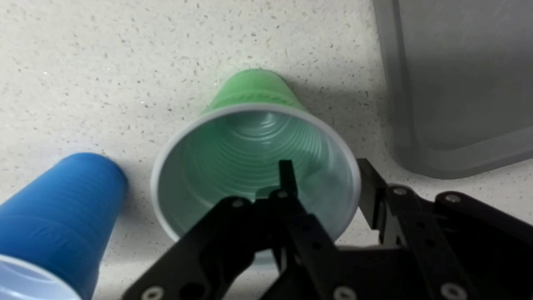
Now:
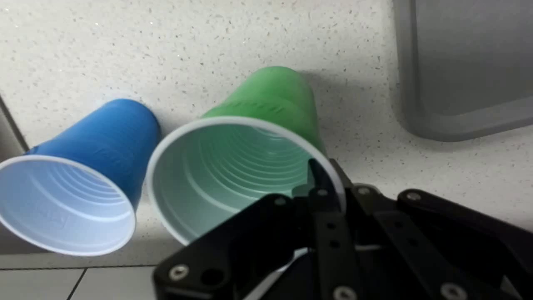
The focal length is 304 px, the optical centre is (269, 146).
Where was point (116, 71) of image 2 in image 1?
[73, 123]
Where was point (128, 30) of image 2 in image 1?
[82, 78]
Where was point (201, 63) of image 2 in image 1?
[169, 109]
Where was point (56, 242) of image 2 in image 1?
out of view
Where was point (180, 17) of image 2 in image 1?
[141, 61]
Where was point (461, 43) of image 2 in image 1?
[456, 73]
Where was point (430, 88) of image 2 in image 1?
[426, 122]
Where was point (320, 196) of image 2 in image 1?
on the gripper
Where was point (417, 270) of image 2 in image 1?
on the gripper
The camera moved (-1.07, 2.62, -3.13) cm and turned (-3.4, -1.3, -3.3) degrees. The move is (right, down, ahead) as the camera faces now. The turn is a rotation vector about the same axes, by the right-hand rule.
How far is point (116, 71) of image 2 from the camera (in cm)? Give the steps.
In image 1: (73, 123)
Lens distortion: small
With the camera's turn undone = (73, 123) rotated by (3.4, 1.3, 3.3) degrees = (83, 94)
Parallax in x = 83 - 116 = -33 px
Pixels from centre = 83 - 269 = -186 px
Depth = (focal length · move right - pixels from centre · move ahead) / parallax = (304 · (-1.07) - (-186) · (-3.13)) / (-33) = (-325.28 - 582.18) / (-33) = -907.46 / (-33) = 27.5 cm
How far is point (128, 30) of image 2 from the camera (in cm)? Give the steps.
In image 1: (82, 78)
Lens distortion: small
With the camera's turn undone = (82, 78) rotated by (3.4, 1.3, 3.3) degrees = (93, 49)
Parallax in x = 93 - 128 = -35 px
Pixels from centre = 93 - 269 = -176 px
Depth = (focal length · move right - pixels from centre · move ahead) / parallax = (304 · (-1.07) - (-176) · (-3.13)) / (-35) = (-325.28 - 550.88) / (-35) = -876.16 / (-35) = 25.0 cm
